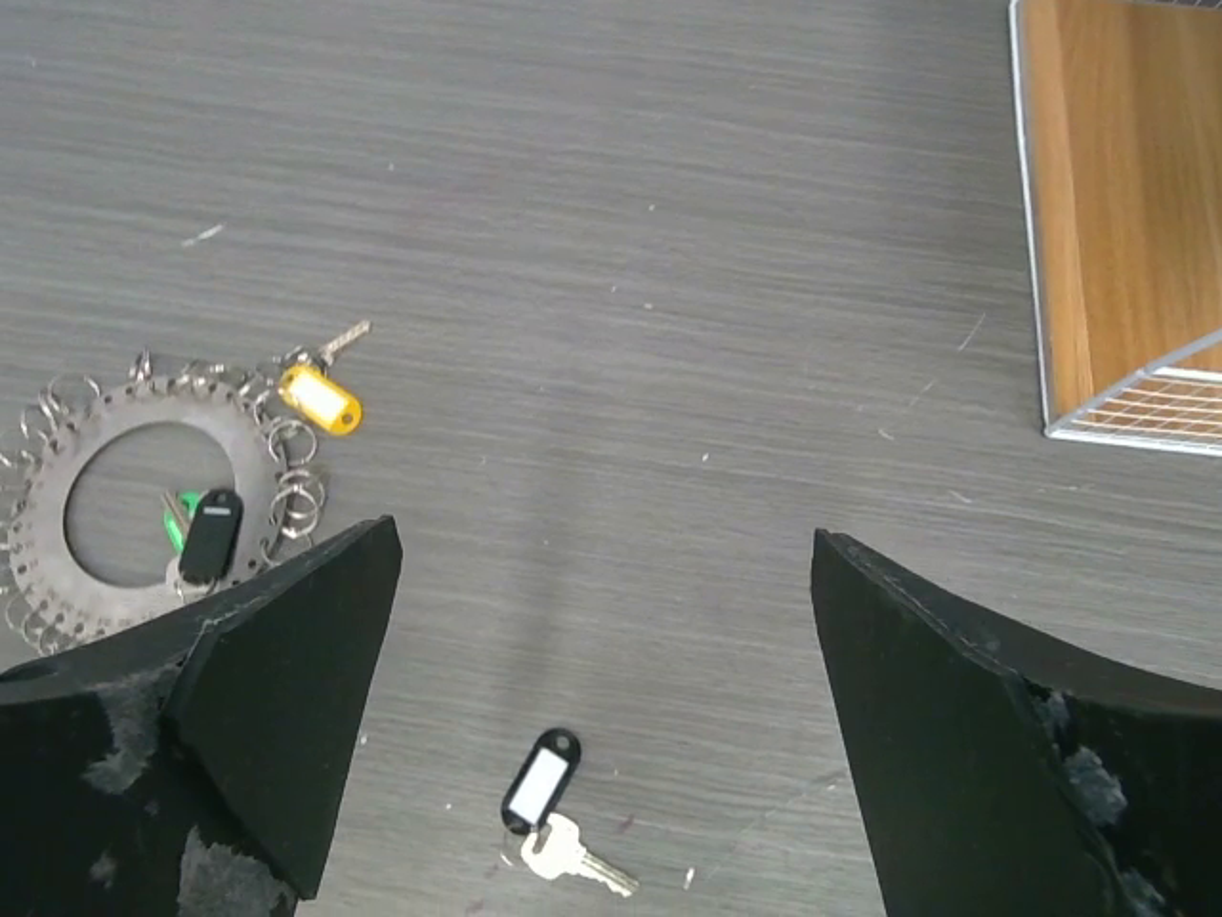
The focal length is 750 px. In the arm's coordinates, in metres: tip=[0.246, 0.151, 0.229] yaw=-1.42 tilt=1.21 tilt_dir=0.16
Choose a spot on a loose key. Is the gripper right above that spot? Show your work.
Loose key: pixel (543, 782)
Spot straight below the gripper: (621, 646)
Offset right in the image ≈ -0.034 m
Offset up in the image ≈ -0.060 m
Image right, in the arm's axes = (cos(yaw), sin(yaw)) = (cos(-1.42), sin(-1.42)) = (0.150, -0.989)
Image up, in the arm's axes = (-sin(yaw), cos(yaw)) = (0.989, 0.150)
Move = offset right · image right + offset up · image up = -0.034 · (0.150, -0.989) + (-0.060) · (0.989, 0.150) = (-0.064, 0.025) m
Target = tip + move = (0.246, 0.151) + (-0.064, 0.025) = (0.182, 0.176) m
Distance to move = √((-0.064)² + 0.025²) = 0.069 m
Lined up (within 0.02 m)? 0.069 ≥ 0.02, so no
